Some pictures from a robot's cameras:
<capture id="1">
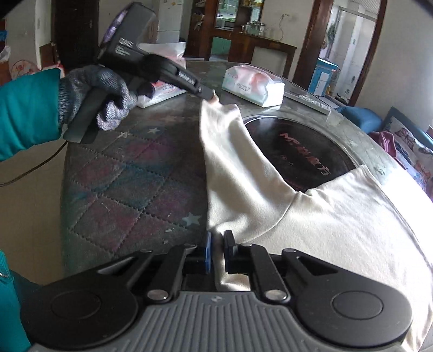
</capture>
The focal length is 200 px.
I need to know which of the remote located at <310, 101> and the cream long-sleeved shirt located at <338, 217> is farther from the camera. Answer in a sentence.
Comparing the cream long-sleeved shirt located at <338, 217> and the remote located at <310, 101>, the more distant object is the remote.
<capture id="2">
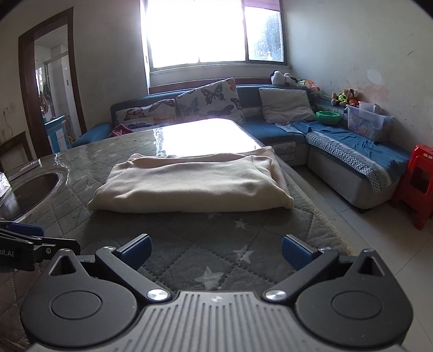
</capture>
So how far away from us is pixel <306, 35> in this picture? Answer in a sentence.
The camera sees pixel <306, 35> at a depth of 75.5 inches.
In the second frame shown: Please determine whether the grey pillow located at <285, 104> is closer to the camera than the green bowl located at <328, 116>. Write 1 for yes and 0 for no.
0
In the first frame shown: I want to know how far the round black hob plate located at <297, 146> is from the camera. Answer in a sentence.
The round black hob plate located at <297, 146> is at a depth of 12.6 inches.
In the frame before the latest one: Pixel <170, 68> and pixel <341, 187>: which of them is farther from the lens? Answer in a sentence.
Looking at pixel <170, 68> and pixel <341, 187>, the one further back is pixel <341, 187>.
